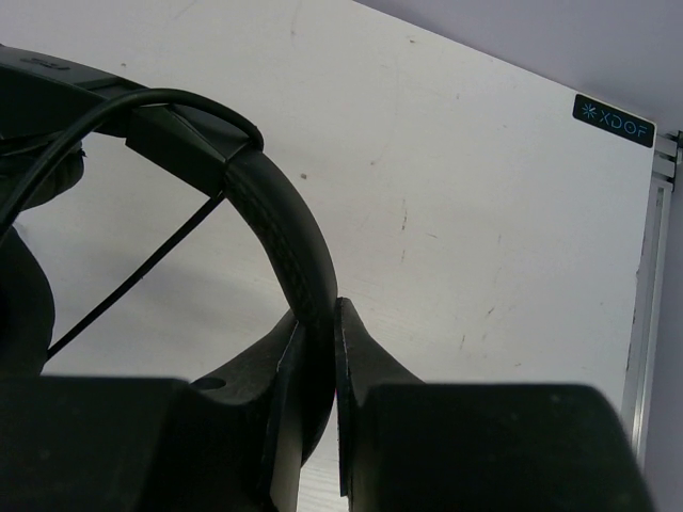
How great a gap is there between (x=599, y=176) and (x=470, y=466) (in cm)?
54.7

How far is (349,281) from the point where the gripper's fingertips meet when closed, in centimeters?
26.1

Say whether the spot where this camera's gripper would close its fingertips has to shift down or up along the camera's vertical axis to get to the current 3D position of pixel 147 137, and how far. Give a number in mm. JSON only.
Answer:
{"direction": "up", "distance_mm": 45}

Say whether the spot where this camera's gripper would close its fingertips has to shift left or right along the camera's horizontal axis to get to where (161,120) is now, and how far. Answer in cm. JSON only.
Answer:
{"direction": "left", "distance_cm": 3.5}

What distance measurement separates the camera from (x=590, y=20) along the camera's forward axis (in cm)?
41.5

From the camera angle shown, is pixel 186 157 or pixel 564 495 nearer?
pixel 564 495

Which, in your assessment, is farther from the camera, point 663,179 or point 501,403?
point 663,179

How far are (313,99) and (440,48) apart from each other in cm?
16.5

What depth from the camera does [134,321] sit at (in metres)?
0.371

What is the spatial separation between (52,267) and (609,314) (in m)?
0.558

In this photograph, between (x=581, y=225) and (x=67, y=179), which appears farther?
(x=581, y=225)

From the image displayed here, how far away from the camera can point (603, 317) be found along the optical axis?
0.450 m

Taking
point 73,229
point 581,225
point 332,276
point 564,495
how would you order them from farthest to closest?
point 581,225
point 73,229
point 332,276
point 564,495

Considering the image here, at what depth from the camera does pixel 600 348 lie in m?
0.443

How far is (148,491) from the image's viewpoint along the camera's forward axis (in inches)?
1.20

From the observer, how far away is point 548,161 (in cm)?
47.2

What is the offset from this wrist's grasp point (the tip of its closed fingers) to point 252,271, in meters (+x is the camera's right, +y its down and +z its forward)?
(-0.078, -0.008, 0.247)

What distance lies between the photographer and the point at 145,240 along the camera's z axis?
385mm

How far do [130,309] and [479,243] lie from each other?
347 mm

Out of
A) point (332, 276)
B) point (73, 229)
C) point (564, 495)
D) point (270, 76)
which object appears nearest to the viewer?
point (564, 495)

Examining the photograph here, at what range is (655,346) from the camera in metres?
0.473

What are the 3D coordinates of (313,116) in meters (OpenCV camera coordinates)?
(-0.030, -0.151, 0.434)

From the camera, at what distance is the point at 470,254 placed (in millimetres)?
436

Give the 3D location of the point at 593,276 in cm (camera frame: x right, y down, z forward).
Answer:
(27.8, 1.6, 45.7)

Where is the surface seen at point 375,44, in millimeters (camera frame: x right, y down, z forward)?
(37, -242, 461)

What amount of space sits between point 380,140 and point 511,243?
179 millimetres

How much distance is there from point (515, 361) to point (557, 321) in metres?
0.065
